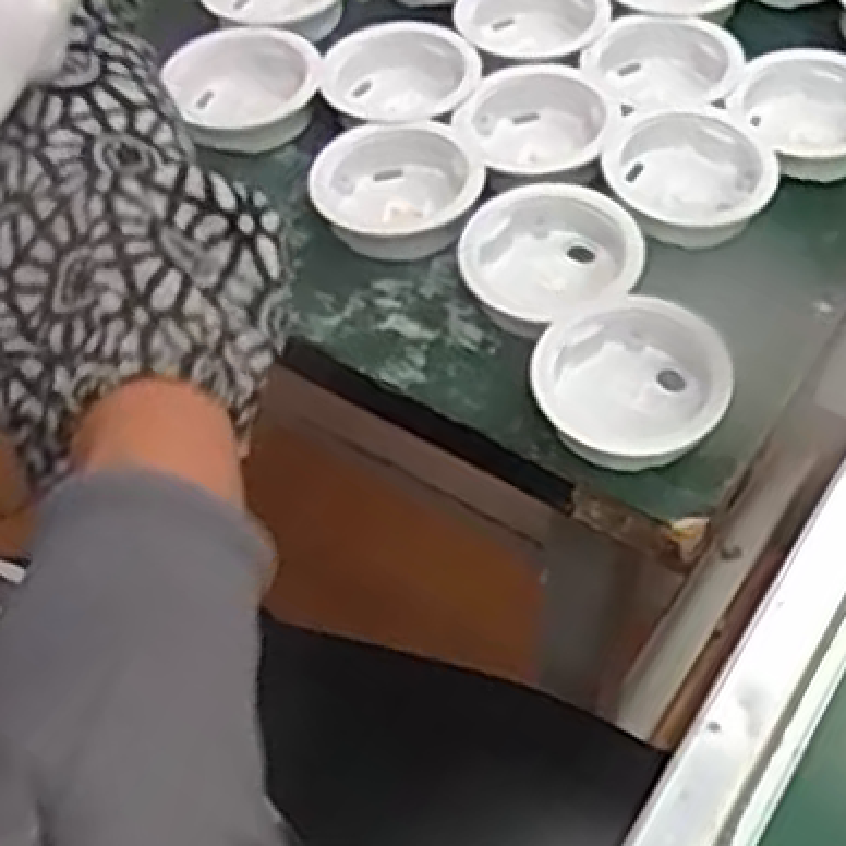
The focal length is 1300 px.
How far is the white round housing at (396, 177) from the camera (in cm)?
56.7
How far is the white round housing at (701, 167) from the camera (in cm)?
56.7
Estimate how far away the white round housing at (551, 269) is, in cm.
53.3
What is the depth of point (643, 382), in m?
0.48
